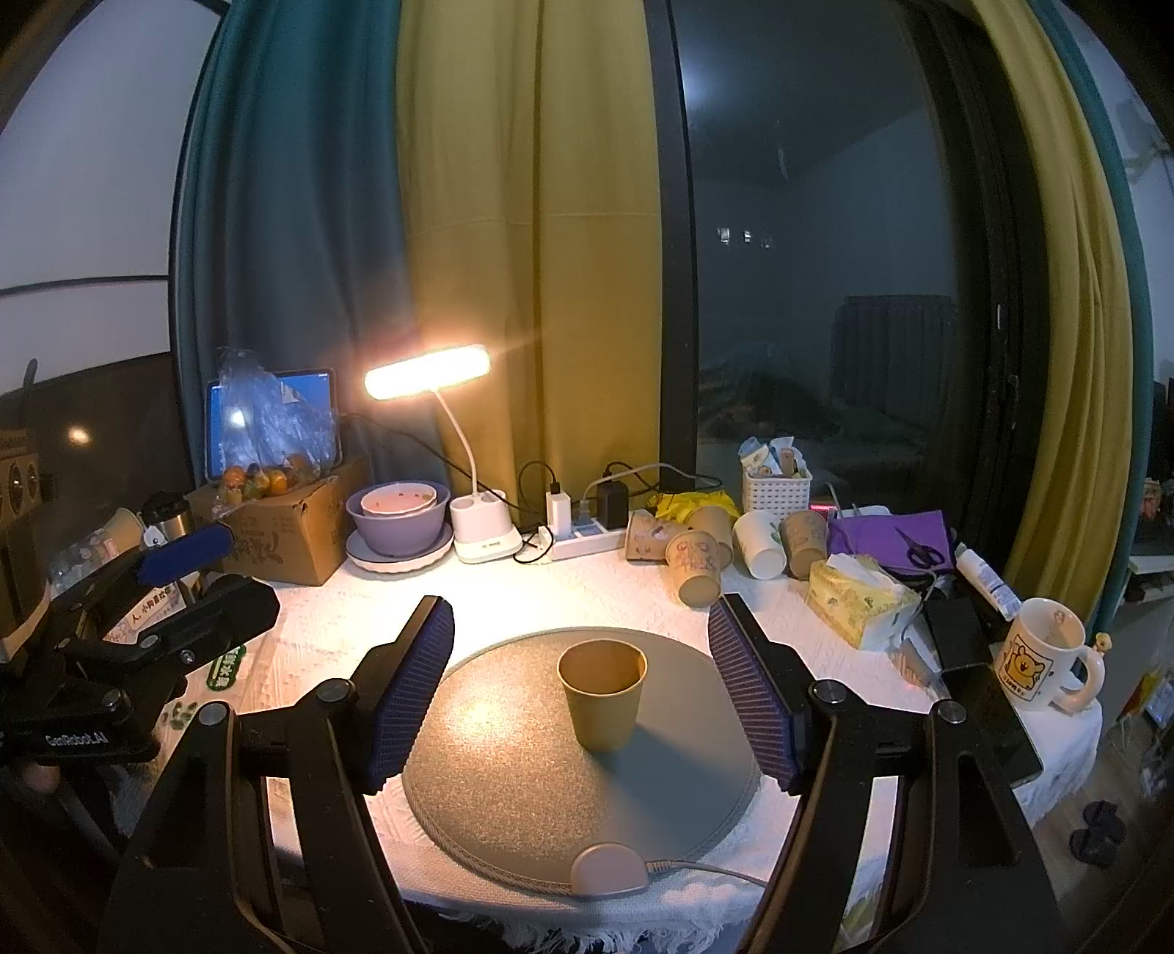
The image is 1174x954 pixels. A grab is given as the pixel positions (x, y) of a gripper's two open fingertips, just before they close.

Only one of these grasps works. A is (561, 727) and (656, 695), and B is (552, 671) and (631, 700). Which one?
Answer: A

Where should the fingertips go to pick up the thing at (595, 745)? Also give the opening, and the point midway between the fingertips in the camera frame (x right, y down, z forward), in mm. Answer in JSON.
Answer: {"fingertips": [[549, 706], [657, 715]], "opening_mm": 84, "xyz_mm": [16, 178, 316]}

